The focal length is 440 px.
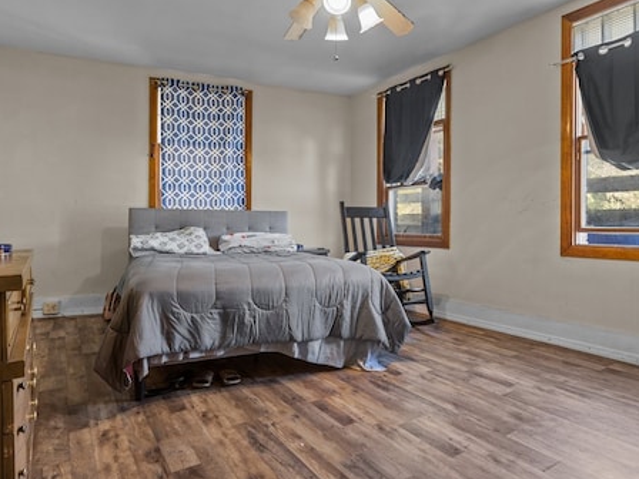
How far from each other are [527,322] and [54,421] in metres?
3.03

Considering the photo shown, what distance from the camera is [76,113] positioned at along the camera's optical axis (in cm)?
429

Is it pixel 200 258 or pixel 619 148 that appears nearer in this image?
pixel 619 148

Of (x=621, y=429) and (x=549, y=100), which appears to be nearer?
(x=621, y=429)

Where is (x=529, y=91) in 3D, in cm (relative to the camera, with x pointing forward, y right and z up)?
(324, 162, 114)

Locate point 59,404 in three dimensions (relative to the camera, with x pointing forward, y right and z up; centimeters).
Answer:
(222, -124, -79)

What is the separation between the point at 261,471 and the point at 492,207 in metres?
2.81

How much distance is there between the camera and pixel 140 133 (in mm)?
4512

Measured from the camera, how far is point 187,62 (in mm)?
4306

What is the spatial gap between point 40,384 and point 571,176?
139 inches

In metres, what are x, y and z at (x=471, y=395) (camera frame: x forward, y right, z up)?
(2.19, 0.78, -0.79)

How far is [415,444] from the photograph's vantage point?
1.73m

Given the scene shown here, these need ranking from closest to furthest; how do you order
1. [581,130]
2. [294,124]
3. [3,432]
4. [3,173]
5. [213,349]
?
1. [3,432]
2. [213,349]
3. [581,130]
4. [3,173]
5. [294,124]

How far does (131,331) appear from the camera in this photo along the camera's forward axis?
7.12 ft

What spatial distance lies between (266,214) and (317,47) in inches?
68.1

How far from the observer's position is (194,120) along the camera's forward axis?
467 cm

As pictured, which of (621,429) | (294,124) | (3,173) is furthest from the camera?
(294,124)

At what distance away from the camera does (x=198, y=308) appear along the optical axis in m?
2.32

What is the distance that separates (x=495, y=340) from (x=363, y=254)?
1.27 meters

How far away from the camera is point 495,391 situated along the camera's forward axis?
224cm

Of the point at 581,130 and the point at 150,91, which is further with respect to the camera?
the point at 150,91

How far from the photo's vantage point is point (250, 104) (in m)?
4.93

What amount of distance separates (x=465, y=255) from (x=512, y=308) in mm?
640
